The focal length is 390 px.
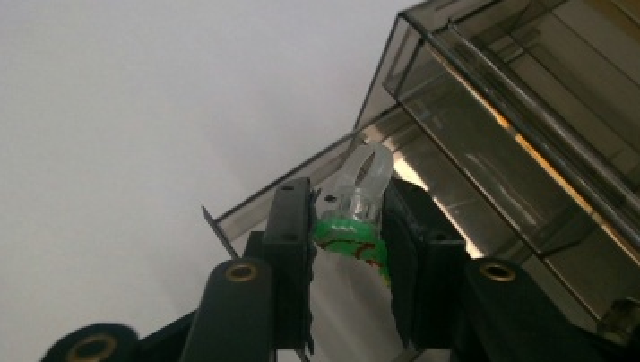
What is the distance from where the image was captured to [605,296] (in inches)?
4.29

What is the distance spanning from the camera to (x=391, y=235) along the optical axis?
0.086 meters

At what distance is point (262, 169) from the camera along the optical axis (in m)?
0.201

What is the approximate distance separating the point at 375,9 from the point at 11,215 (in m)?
0.238

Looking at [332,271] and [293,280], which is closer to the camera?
[293,280]

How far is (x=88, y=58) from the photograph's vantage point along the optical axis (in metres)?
0.219

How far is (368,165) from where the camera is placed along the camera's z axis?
99 mm

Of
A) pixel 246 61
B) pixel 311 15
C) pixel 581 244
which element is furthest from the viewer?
pixel 311 15

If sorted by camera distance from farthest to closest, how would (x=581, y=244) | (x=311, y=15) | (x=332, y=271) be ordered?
(x=311, y=15) → (x=332, y=271) → (x=581, y=244)

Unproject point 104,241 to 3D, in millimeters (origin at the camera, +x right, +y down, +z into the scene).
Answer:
(-99, 28, 177)

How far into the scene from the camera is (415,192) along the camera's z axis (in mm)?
92

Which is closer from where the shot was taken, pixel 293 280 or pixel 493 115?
pixel 293 280

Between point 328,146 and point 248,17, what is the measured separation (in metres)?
0.105

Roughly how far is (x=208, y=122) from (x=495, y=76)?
0.148 m

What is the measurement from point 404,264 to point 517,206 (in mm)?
61

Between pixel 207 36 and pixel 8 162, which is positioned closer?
pixel 8 162

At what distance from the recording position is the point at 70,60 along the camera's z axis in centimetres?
21.7

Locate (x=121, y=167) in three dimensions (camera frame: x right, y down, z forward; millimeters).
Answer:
(-99, -7, 193)

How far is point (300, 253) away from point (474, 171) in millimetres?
79

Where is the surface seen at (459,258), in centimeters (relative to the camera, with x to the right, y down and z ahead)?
(2.6, 1.5, 7.3)

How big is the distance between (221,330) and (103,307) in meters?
0.139

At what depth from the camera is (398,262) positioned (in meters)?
0.083

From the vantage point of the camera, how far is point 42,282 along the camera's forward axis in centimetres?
16.6
